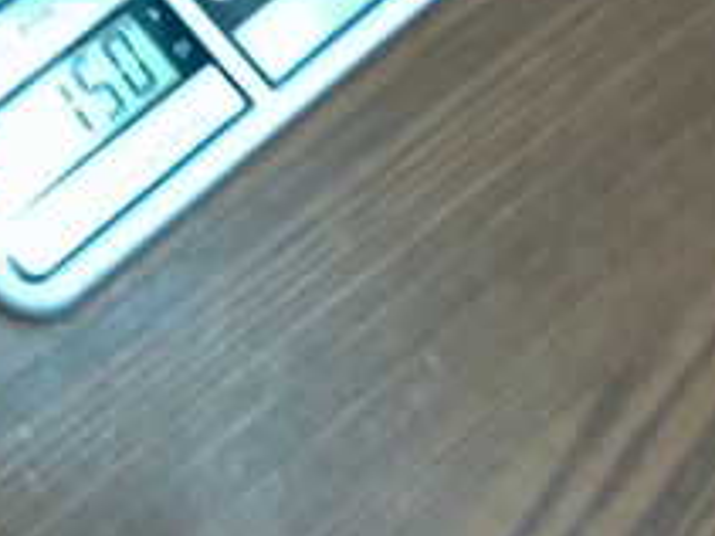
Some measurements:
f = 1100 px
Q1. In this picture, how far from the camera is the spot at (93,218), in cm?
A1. 24 centimetres or so.

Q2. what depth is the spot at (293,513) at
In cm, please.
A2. Estimated at 25 centimetres.

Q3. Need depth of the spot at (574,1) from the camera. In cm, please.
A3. The spot at (574,1) sits about 30 centimetres away.

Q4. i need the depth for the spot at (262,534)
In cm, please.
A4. Approximately 25 centimetres.

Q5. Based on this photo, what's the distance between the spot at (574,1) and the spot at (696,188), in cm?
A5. Straight line: 6 centimetres.

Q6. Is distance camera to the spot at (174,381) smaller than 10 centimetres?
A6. No.

